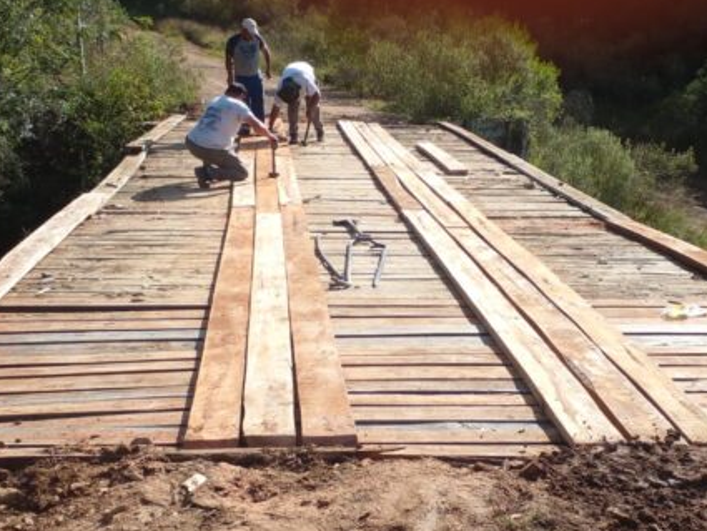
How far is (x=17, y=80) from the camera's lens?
11.2 m

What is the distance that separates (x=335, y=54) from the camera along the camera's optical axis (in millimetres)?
20863

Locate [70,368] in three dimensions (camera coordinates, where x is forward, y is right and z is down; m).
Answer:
(4.03, -1.19, 0.44)

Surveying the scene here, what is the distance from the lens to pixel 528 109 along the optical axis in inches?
539

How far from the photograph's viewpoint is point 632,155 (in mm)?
17381

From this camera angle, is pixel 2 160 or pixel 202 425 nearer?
pixel 202 425

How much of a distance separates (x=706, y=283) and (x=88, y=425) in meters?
3.72

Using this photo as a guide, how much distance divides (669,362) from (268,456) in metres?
1.98

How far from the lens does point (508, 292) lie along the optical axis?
16.9 feet

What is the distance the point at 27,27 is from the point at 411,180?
545 cm

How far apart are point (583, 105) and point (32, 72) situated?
47.2ft

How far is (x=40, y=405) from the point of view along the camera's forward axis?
3659 mm

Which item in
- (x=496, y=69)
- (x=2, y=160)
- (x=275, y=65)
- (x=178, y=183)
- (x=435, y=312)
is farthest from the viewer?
(x=275, y=65)

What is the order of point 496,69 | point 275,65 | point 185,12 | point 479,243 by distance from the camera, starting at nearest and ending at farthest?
point 479,243 < point 496,69 < point 275,65 < point 185,12

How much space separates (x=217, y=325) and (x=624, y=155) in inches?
433

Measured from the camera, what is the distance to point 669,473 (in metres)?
3.22

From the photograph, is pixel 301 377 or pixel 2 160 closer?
pixel 301 377

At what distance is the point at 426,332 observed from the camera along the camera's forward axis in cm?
457

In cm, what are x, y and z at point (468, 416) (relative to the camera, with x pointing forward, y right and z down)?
(366, 44, 58)

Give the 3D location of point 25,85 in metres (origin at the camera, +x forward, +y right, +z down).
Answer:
(11.42, -3.92, -2.15)

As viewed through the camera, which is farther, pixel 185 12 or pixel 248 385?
pixel 185 12

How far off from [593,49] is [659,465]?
25.0 meters

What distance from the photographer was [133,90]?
12.5 m
